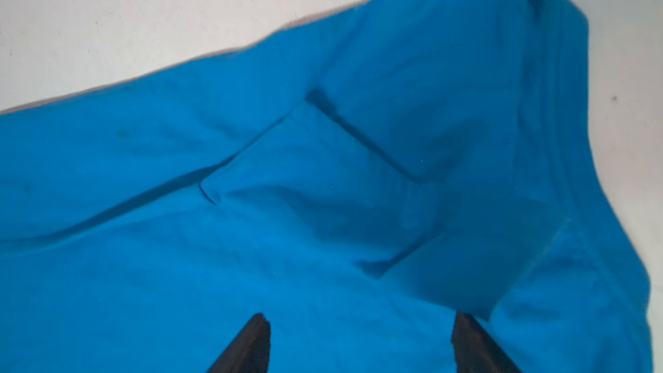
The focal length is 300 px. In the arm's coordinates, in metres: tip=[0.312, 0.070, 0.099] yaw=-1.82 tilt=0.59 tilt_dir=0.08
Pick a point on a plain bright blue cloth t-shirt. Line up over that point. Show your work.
Plain bright blue cloth t-shirt: pixel (346, 177)
Where the gripper would land: (384, 266)
Offset right in the picture ≈ -0.022 m
Offset up in the picture ≈ 0.047 m
Picture right, in the arm's axes = (cos(yaw), sin(yaw)) = (cos(-1.82), sin(-1.82)) = (-0.247, -0.969)
Picture up, in the arm's axes = (-sin(yaw), cos(yaw)) = (0.969, -0.247)
Move = offset right · picture right + offset up · picture up = -0.022 · (-0.247, -0.969) + 0.047 · (0.969, -0.247) = (0.051, 0.010) m
Target = tip + move = (0.312, 0.070) + (0.051, 0.010) = (0.363, 0.080) m
Length of the move = √(0.051² + 0.010²) = 0.052 m
Lined up before moving (within 0.02 m)? 0.052 ≥ 0.02, so no
